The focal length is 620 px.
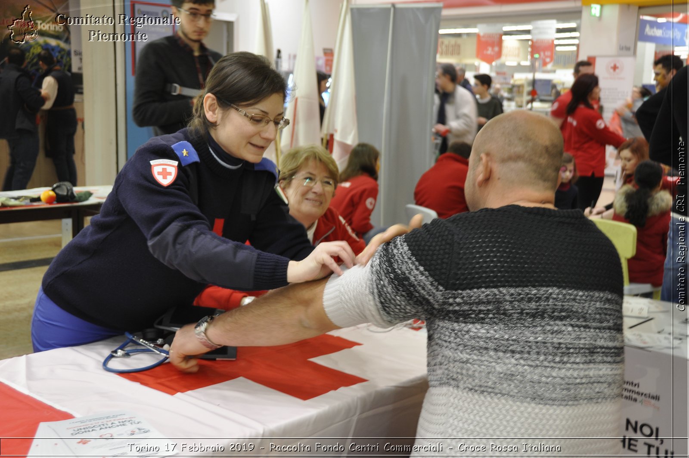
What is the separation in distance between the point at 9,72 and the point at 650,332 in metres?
2.81

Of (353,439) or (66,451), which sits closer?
(66,451)

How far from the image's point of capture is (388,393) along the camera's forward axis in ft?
4.83

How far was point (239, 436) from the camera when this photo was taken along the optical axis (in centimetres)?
118

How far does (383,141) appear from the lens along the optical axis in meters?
5.13

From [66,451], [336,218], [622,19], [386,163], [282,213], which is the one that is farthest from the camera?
[622,19]

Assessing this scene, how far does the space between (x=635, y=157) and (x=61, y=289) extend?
3.76 metres

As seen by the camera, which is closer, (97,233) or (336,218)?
(97,233)

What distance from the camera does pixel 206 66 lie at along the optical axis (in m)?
3.37

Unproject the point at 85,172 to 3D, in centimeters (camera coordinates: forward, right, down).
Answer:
(341, -143, -31)

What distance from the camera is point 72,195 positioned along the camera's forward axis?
3.07 meters

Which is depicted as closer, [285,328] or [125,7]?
[285,328]

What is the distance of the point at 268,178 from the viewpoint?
67.6 inches

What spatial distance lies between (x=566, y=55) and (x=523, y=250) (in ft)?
29.6

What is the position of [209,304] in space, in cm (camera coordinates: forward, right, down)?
(192, -42, 24)

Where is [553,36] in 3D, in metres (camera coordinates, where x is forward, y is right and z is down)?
(9.34, 3.17, -2.92)

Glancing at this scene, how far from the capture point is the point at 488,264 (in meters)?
1.11

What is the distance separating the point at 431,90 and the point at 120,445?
4243 millimetres

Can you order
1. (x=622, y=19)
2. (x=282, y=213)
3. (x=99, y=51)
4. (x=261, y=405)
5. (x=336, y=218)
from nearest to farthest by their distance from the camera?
1. (x=261, y=405)
2. (x=282, y=213)
3. (x=336, y=218)
4. (x=99, y=51)
5. (x=622, y=19)

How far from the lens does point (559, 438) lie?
3.63 ft

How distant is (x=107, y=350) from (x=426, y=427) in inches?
34.1

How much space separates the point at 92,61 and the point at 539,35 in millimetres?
7837

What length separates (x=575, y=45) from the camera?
8.96m
